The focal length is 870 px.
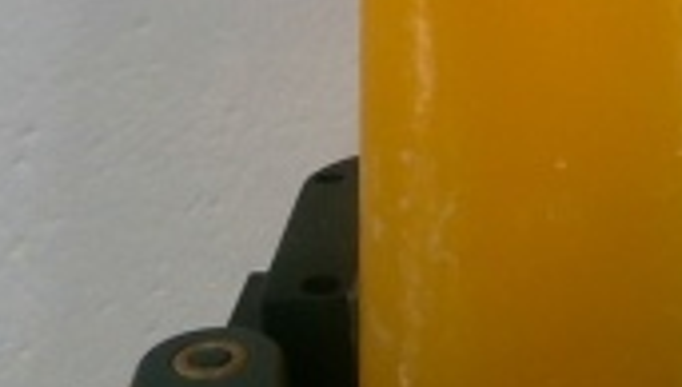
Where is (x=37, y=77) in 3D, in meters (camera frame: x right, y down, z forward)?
(-0.046, -0.018, 0.142)

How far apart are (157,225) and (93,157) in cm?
1.5

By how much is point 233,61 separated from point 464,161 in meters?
0.080

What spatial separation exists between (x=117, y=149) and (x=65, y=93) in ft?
0.040

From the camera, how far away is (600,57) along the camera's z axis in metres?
0.064

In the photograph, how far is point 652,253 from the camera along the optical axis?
6.2cm

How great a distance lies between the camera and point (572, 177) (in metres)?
0.063

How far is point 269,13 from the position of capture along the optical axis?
0.140 m

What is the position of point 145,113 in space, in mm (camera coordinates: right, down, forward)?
(-29, -12, 139)

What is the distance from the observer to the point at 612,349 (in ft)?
0.204

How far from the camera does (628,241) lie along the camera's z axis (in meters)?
0.063

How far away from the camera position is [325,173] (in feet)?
0.366

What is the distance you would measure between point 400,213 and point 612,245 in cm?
1.6

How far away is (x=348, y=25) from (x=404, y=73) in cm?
7.3

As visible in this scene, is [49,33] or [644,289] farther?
[49,33]

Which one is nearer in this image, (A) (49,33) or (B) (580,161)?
(B) (580,161)

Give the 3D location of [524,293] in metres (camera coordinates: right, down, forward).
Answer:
(0.014, 0.007, 0.063)

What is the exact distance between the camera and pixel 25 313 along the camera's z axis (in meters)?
0.136

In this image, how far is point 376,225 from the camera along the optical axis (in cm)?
6.7
